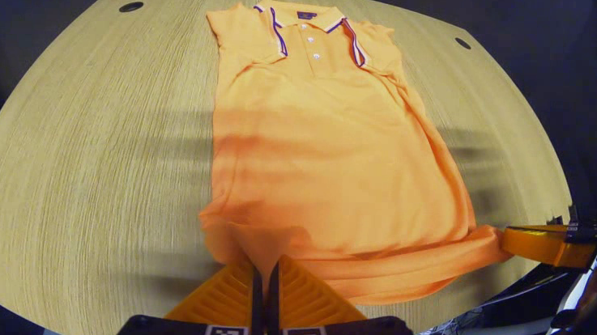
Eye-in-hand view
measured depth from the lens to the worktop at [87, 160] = 21.2 cm
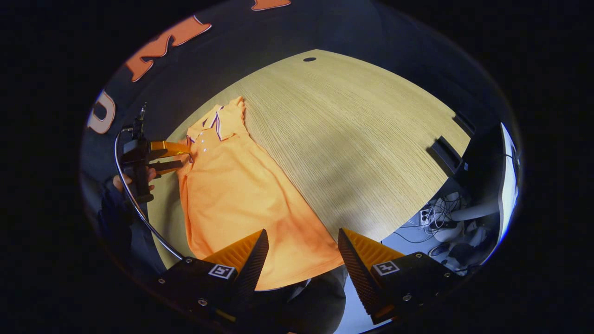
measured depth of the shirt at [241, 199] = 24.8 cm
